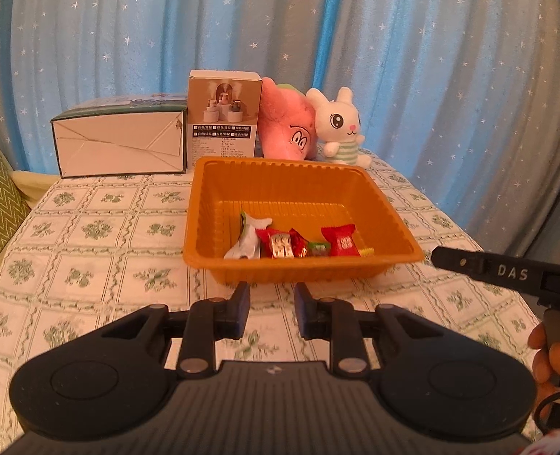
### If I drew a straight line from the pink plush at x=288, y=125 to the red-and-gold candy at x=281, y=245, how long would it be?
29.8 centimetres

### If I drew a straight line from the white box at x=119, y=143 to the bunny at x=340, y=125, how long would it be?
42.3 centimetres

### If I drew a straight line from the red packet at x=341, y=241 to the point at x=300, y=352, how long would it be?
15.7 centimetres

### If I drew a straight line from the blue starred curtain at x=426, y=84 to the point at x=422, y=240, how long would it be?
57.6 centimetres

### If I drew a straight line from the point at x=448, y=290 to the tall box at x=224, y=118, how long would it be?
47.4 centimetres

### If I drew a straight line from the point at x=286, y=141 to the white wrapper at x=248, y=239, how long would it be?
26.4 centimetres

